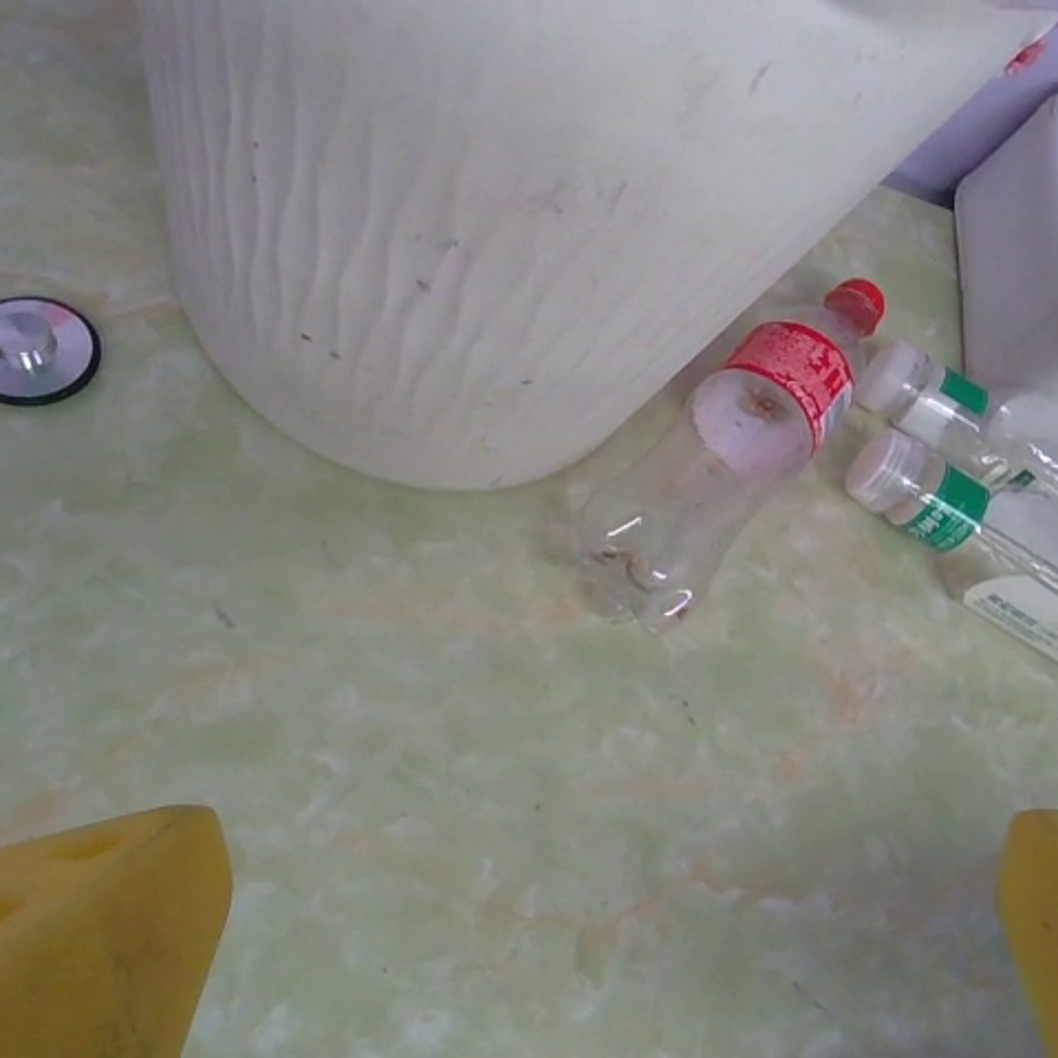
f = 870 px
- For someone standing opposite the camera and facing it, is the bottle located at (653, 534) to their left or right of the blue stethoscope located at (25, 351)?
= left
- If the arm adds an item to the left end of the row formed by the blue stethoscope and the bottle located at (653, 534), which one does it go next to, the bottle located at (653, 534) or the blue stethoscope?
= the blue stethoscope
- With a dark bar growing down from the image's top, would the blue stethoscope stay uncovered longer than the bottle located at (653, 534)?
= no
